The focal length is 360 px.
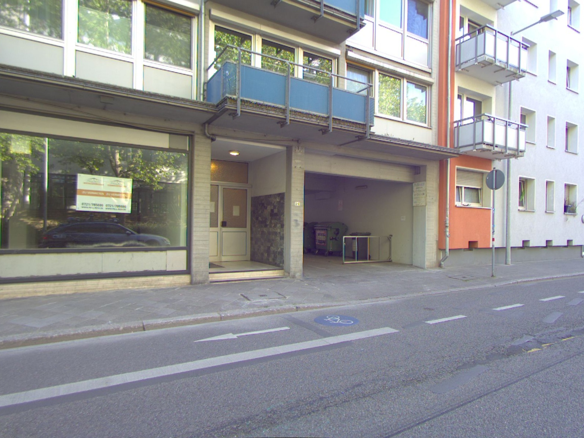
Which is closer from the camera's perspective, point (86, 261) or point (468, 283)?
point (86, 261)

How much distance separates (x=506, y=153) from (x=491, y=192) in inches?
63.7

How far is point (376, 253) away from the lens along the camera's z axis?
13.5 meters

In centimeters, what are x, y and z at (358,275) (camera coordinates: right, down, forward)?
(188, 151, 1009)

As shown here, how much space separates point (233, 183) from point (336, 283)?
4598 millimetres

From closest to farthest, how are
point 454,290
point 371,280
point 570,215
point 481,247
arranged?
point 454,290 → point 371,280 → point 481,247 → point 570,215

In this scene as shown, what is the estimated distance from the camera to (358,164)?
11.4 m

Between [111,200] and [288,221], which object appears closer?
[111,200]

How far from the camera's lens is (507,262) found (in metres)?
13.7

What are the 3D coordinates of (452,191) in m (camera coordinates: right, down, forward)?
(5.59, -0.91, 12.58)

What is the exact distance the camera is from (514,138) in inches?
497

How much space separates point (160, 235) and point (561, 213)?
57.0ft

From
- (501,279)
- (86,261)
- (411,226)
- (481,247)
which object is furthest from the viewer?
(481,247)

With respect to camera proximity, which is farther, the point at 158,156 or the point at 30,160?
the point at 30,160

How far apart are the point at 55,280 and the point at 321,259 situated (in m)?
8.42

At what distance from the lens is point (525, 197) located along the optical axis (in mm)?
15489

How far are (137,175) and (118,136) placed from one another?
19.4 ft

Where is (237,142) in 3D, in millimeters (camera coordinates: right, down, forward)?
(-1393, -1879, 9240)

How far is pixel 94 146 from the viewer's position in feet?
25.4

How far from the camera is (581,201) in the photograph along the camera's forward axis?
17.7 metres

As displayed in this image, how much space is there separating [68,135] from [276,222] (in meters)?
5.17

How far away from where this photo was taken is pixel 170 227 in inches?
369

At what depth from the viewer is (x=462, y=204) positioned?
12.9 metres
